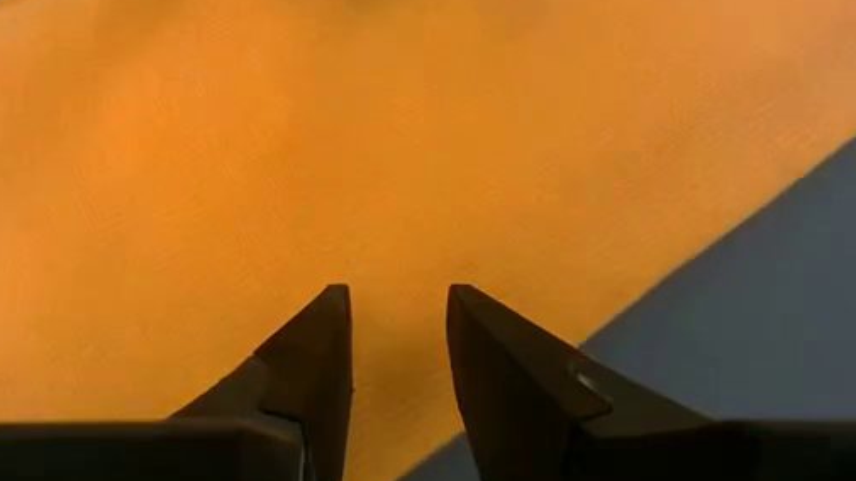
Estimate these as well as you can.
Straight-line range from the fingertips to the yellow cloth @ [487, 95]: three inches.
